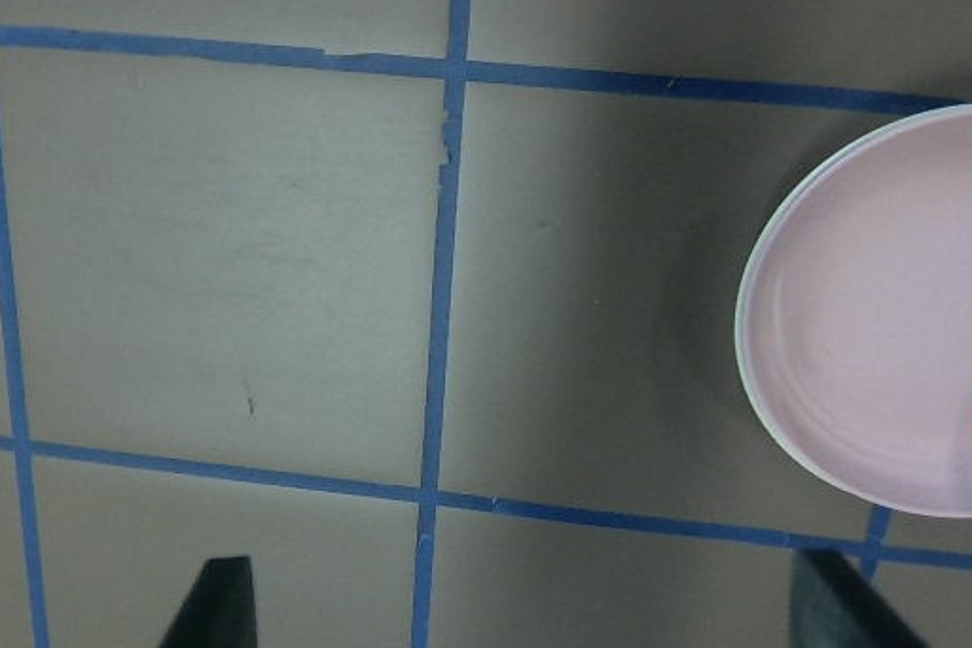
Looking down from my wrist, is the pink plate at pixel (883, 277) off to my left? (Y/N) N.
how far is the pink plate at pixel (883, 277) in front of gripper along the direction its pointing 267 mm.
